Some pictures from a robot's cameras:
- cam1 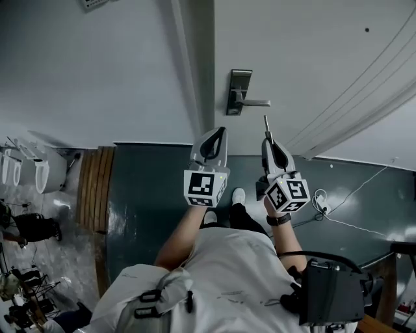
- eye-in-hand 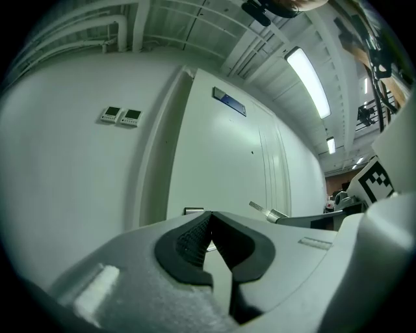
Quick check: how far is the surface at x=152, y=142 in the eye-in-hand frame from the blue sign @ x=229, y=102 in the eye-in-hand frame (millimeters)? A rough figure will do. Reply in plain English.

The 3D distance between the surface at x=152, y=142 in the eye-in-hand frame and the blue sign @ x=229, y=102 in the eye-in-hand frame comes to 537 millimetres.

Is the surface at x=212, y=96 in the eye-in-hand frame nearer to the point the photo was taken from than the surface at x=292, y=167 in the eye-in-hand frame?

Yep

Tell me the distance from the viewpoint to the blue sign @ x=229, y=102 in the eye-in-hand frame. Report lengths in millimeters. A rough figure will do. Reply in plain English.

The distance between the camera and the blue sign @ x=229, y=102 in the eye-in-hand frame comes out to 581 millimetres.

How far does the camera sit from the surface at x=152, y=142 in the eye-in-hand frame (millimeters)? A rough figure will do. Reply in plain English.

The photo places the surface at x=152, y=142 in the eye-in-hand frame at a depth of 327 millimetres.

